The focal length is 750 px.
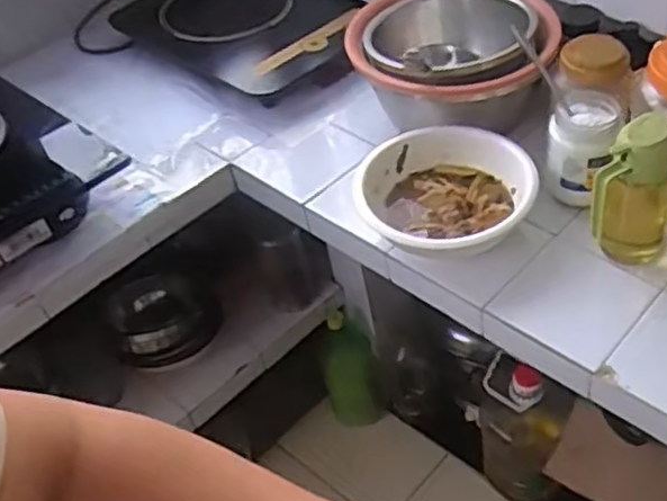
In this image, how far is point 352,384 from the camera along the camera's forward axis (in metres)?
1.550

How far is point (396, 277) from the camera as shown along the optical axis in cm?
97.0

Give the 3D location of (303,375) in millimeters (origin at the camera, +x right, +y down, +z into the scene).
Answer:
(-53, 255, 1564)

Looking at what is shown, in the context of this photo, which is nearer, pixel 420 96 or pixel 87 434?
pixel 87 434

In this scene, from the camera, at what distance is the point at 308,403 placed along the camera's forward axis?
1.594 meters

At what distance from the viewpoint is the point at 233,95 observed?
47.22 inches

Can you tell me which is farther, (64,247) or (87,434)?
(64,247)

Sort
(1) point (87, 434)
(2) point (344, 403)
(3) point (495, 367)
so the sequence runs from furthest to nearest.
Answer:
1. (2) point (344, 403)
2. (3) point (495, 367)
3. (1) point (87, 434)

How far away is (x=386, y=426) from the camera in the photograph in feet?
5.168

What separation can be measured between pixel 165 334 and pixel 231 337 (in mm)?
165

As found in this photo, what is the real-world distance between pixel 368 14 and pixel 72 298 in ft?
1.848

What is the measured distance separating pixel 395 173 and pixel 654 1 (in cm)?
41.5

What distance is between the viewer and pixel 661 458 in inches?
41.40

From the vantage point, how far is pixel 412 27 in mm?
1125

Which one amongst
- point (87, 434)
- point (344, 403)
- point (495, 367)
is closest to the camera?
point (87, 434)

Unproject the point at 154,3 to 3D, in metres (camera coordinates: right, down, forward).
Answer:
(-0.289, -0.414, 1.352)

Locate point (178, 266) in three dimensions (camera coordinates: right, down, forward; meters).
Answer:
(-0.240, 0.026, 1.283)

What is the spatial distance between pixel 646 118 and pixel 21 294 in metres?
0.760

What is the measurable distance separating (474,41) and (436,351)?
57.8 cm

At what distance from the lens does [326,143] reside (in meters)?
1.148

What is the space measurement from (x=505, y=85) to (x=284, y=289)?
599 mm

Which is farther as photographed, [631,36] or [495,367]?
[495,367]

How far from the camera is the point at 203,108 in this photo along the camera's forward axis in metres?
1.218
